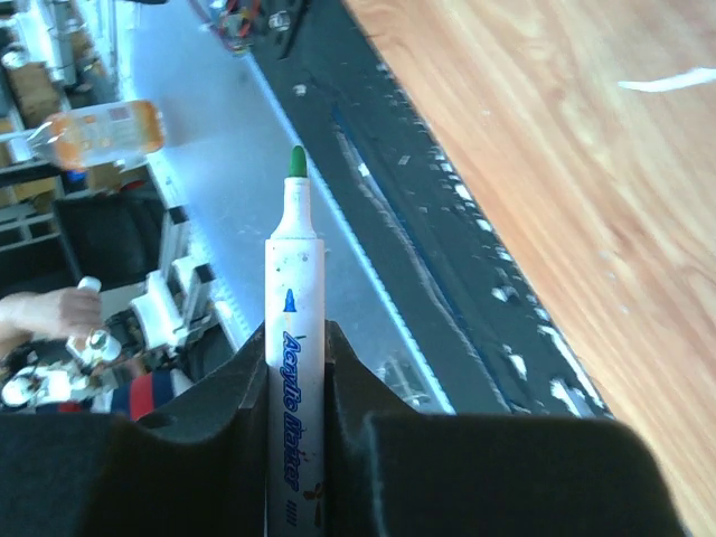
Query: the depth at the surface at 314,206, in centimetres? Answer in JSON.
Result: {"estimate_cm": 42.4}
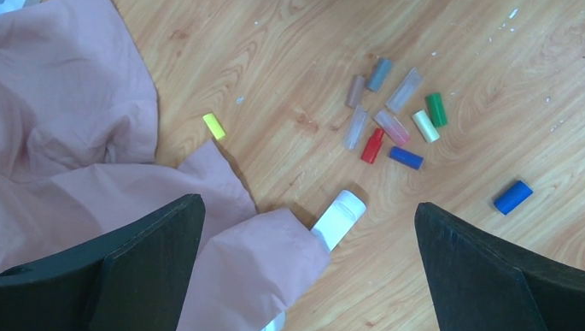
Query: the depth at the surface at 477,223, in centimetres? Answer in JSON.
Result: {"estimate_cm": 33.4}
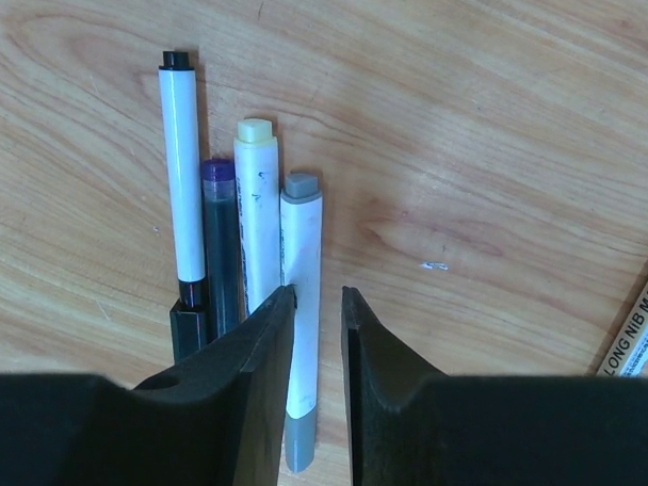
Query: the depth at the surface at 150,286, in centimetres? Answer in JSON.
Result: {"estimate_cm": 16.7}
